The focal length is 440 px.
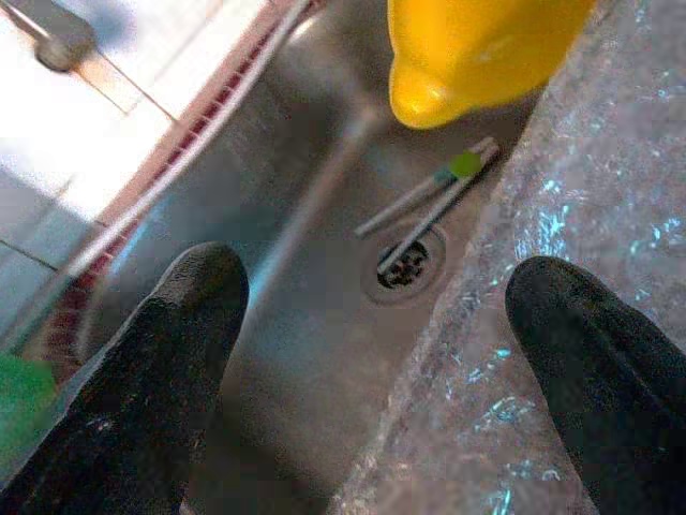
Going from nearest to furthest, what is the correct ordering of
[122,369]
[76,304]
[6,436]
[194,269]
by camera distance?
[122,369] < [194,269] < [6,436] < [76,304]

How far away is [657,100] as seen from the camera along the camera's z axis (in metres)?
0.117

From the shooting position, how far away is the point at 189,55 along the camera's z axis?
46.0 centimetres

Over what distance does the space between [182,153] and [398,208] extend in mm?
205

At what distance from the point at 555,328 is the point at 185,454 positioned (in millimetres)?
70

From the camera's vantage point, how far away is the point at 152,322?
0.225 feet

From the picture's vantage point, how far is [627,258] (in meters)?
0.102

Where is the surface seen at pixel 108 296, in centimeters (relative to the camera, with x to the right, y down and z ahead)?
(-19.4, 3.4, 35.0)

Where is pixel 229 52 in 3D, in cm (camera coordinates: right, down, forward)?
(-13.2, -22.9, 48.4)

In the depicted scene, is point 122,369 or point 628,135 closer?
point 122,369

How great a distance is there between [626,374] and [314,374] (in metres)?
0.315

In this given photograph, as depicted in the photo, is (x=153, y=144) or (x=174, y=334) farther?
(x=153, y=144)

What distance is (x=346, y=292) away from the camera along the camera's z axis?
1.299 ft

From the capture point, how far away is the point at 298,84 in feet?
1.455

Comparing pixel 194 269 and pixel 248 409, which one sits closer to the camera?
pixel 194 269

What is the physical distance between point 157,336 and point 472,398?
71mm

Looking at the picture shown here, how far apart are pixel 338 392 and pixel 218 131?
0.839 feet

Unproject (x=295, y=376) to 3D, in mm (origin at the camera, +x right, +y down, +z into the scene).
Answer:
(-45, 103, 370)

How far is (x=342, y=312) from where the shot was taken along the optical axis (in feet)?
1.261

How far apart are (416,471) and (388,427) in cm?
1.2

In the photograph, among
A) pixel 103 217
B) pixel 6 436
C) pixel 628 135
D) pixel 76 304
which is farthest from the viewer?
pixel 103 217

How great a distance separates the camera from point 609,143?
118 mm

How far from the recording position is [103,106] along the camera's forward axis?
0.414 meters
